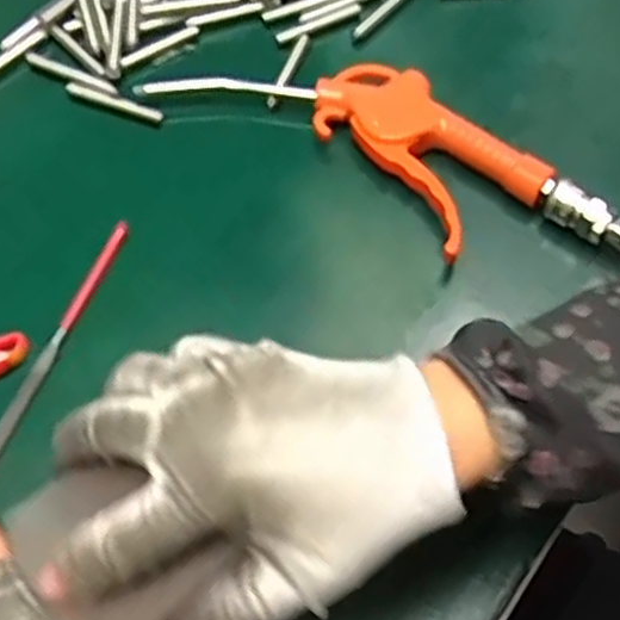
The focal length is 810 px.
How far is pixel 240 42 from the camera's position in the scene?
519 millimetres

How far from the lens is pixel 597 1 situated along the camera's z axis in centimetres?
55.1

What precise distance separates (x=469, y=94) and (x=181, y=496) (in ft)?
1.14

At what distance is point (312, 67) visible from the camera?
1.677 ft

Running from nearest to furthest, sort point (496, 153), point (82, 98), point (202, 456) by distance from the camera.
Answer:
1. point (202, 456)
2. point (496, 153)
3. point (82, 98)

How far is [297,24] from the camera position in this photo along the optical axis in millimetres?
521

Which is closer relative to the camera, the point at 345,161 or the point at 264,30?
the point at 345,161

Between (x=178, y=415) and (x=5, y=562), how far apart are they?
0.08 m

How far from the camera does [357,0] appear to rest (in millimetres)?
522

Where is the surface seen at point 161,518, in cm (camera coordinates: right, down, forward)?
(-4.6, 6.6, 26.2)

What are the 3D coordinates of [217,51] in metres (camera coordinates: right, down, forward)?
(-0.054, -0.157, 0.517)

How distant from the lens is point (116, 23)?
0.51 meters

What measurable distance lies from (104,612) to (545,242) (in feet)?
0.94

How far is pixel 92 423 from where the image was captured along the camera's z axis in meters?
0.29

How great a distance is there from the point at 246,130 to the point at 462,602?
29.1cm

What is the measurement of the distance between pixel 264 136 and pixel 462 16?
6.16 inches

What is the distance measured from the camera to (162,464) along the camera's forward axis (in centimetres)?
27.0

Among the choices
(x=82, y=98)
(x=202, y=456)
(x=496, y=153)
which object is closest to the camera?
(x=202, y=456)

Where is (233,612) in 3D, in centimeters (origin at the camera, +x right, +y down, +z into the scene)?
(-2.5, 10.0, 27.0)

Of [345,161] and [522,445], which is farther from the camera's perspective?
[345,161]

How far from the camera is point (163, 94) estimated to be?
19.25 inches

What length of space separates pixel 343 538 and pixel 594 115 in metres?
0.32

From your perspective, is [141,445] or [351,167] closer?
[141,445]
